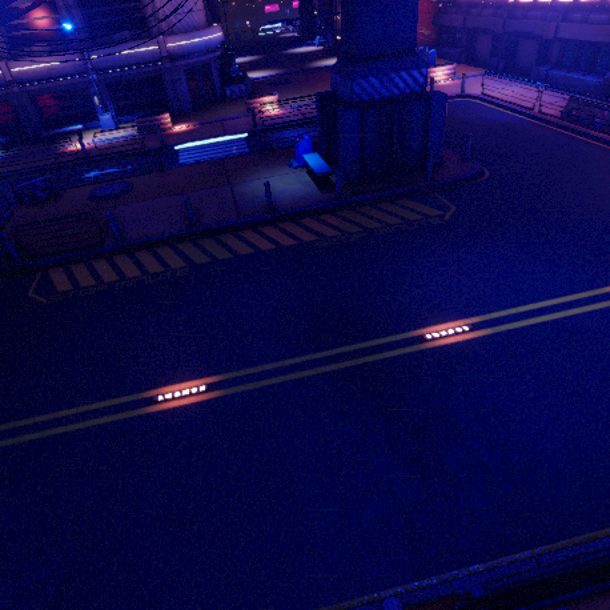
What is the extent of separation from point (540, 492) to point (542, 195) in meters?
11.8

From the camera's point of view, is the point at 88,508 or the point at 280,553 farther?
the point at 88,508

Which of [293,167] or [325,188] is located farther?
[293,167]

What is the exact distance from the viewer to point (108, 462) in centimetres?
793

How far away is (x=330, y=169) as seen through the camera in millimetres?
16848

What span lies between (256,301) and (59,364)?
5257mm

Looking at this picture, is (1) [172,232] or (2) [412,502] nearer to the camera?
(2) [412,502]

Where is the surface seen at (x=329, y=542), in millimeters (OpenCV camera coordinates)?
(376, 3688, 6401)

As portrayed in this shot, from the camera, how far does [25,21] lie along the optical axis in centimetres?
2675

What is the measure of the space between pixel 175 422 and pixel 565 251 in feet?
37.4

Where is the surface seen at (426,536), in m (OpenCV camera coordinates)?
(1.85, 3.54, 6.37)

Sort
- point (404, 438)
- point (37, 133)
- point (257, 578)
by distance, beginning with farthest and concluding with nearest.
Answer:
point (37, 133), point (404, 438), point (257, 578)

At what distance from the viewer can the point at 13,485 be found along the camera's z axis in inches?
303

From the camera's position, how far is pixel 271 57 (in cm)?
4993

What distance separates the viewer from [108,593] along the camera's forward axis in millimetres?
6049

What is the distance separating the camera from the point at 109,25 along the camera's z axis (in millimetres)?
27930

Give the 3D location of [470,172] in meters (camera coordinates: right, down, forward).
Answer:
(6.42, -5.09, 17.15)

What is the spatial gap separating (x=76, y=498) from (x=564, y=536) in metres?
8.02

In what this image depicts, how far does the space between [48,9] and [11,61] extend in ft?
12.8

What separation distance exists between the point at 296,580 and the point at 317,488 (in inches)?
58.3

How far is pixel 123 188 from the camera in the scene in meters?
19.5

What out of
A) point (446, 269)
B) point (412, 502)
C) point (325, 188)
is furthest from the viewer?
point (325, 188)

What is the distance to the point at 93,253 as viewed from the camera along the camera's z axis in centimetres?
1501
